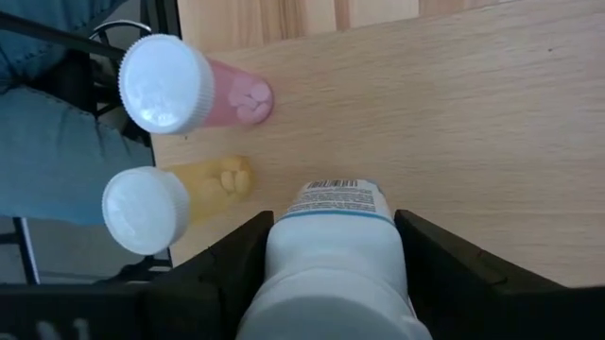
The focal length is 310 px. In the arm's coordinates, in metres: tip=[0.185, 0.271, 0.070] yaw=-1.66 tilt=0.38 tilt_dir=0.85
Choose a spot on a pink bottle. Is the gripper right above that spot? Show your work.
Pink bottle: at (185, 93)
Where the gripper would land: (336, 225)
Gap right in the image: about -0.033 m
Gap up in the image: about 0.043 m
Image right, in the arm's axes = (cos(yaw), sin(yaw)) = (cos(-1.66), sin(-1.66)) = (-0.089, -0.996)
Image up, in the arm's axes = (-sin(yaw), cos(yaw)) = (0.996, -0.089)
Move = gap right * image right + gap up * image up = -0.033 * (-0.089, -0.996) + 0.043 * (0.996, -0.089) = (0.046, 0.029) m
Goal = tip + move = (0.185, 0.271) + (0.046, 0.029) = (0.231, 0.300) m
Distance to move = sqrt(0.046^2 + 0.029^2) = 0.054 m
Lined up (within 0.02 m)? 0.054 >= 0.02, so no
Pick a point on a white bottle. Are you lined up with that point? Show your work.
White bottle: at (333, 293)
Where the gripper would land: (336, 225)
Gap right in the image: about 0.011 m
Gap up in the image: about 0.003 m
Image right, in the arm's axes = (cos(yaw), sin(yaw)) = (cos(-1.66), sin(-1.66)) = (-0.089, -0.996)
Image up, in the arm's axes = (-sin(yaw), cos(yaw)) = (0.996, -0.089)
Move = gap right * image right + gap up * image up = 0.011 * (-0.089, -0.996) + 0.003 * (0.996, -0.089) = (0.002, -0.011) m
Goal = tip + move = (0.185, 0.271) + (0.002, -0.011) = (0.187, 0.260) m
Distance to move = sqrt(0.002^2 + (-0.011)^2) = 0.011 m
Lined up (within 0.02 m)? 0.011 < 0.02, so yes
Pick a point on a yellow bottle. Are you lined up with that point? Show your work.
Yellow bottle: at (158, 199)
Where the gripper would land: (336, 225)
Gap right in the image: about -0.044 m
Gap up in the image: about 0.013 m
Image right, in the arm's axes = (cos(yaw), sin(yaw)) = (cos(-1.66), sin(-1.66)) = (-0.089, -0.996)
Image up, in the arm's axes = (-sin(yaw), cos(yaw)) = (0.996, -0.089)
Move = gap right * image right + gap up * image up = -0.044 * (-0.089, -0.996) + 0.013 * (0.996, -0.089) = (0.017, 0.043) m
Goal = tip + move = (0.185, 0.271) + (0.017, 0.043) = (0.202, 0.314) m
Distance to move = sqrt(0.017^2 + 0.043^2) = 0.046 m
Lined up (within 0.02 m)? 0.046 >= 0.02, so no
